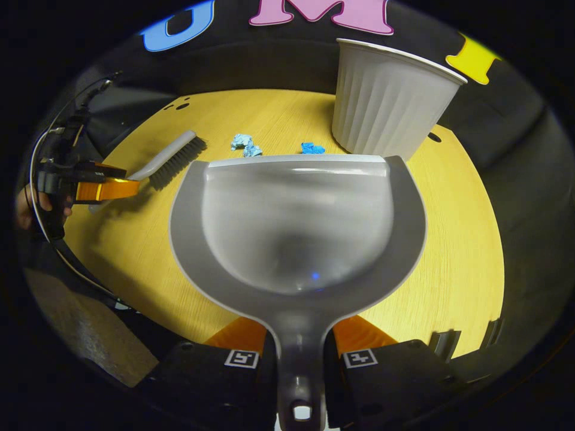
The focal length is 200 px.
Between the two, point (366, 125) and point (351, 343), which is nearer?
point (351, 343)

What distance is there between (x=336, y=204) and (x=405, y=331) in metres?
0.227

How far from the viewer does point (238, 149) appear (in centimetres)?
36.0

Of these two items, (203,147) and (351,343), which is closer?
(351,343)

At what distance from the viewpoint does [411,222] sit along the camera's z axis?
4.94 inches

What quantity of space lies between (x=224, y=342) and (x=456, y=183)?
0.498 m

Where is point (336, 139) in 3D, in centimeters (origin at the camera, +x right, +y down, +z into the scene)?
(9.7, -17.3, 34.8)

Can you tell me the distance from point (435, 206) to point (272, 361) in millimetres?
363

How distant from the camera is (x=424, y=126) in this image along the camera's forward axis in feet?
0.683

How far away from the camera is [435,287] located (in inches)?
8.12

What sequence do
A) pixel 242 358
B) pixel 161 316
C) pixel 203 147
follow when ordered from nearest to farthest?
pixel 242 358 → pixel 161 316 → pixel 203 147

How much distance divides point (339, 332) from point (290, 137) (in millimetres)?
387

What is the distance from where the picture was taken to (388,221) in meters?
0.146

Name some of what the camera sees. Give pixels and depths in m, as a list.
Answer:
- white ribbed garbage bin [389, 98]: 0.187 m
- darker blue scrap [311, 148]: 0.312 m
- broom [168, 161]: 0.305 m
- grey dustpan [296, 222]: 0.157 m

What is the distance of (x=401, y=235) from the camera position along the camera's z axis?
5.14 inches

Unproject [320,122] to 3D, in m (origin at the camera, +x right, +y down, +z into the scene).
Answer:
(0.077, -0.254, 0.405)

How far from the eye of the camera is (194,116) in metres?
0.469

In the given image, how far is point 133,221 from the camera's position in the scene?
285 mm
